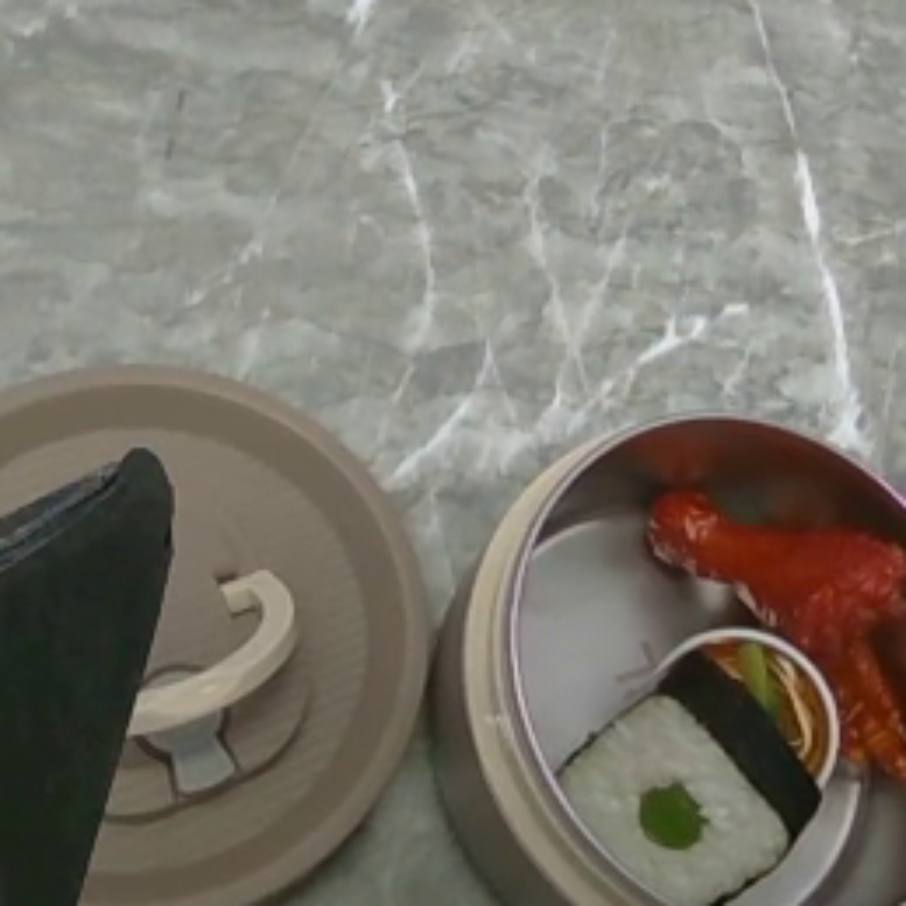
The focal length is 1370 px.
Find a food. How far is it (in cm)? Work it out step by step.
Position in the image: (694, 792)
Edge pixels: (625, 713), (765, 870)
Span in pixels = √((765 − 625)² + (870 − 713)²) = 210 px
Real span ≈ 4.0 cm
Distance from the camera = focal length × real span / span in pixels = 1370 × 4.0 / 210 = 26.1 cm
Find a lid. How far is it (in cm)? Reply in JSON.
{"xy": [281, 697], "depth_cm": 27.4}
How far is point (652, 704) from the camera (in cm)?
27.1
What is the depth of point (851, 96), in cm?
45.1
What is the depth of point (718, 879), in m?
0.268
